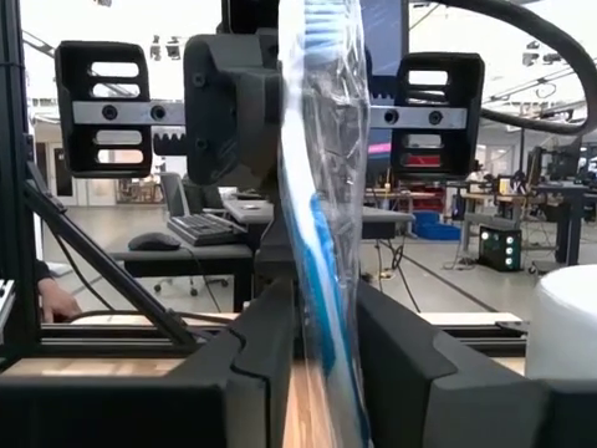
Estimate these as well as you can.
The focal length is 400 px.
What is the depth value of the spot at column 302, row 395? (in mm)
about 455 millimeters
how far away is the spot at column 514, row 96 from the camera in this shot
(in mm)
about 5248 millimeters
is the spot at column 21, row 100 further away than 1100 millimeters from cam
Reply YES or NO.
NO
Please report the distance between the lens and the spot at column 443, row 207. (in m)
about 5.667 meters
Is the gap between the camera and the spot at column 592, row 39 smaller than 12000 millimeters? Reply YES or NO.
YES
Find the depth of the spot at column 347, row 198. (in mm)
about 94 millimeters
